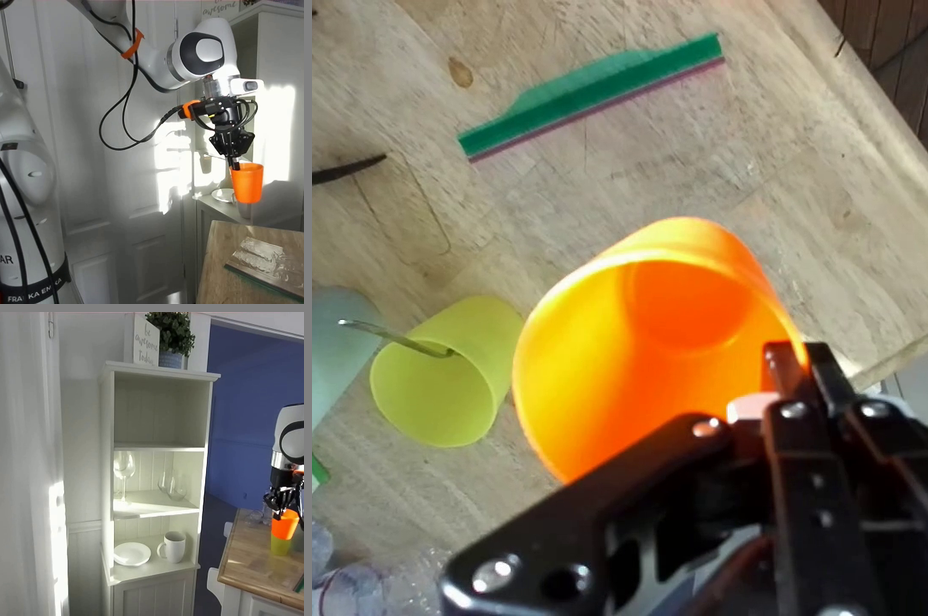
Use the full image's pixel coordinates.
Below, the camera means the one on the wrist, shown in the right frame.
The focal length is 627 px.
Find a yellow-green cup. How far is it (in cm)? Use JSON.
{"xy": [444, 373], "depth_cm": 38.8}
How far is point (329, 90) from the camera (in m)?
0.384
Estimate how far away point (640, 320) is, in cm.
24.0
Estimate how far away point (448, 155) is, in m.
0.393
